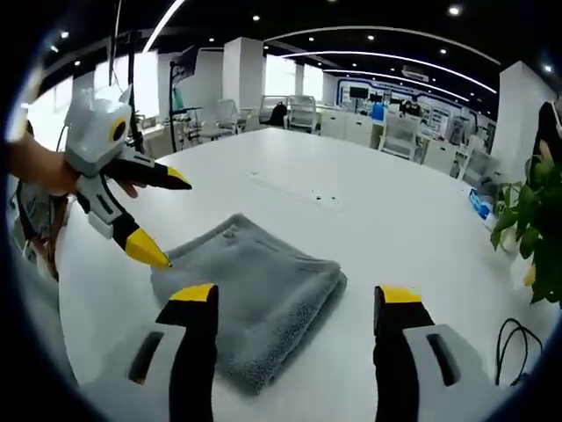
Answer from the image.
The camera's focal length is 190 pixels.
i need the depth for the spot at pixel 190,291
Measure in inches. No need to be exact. Around 4 inches
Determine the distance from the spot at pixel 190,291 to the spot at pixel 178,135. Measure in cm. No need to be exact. Around 244 centimetres
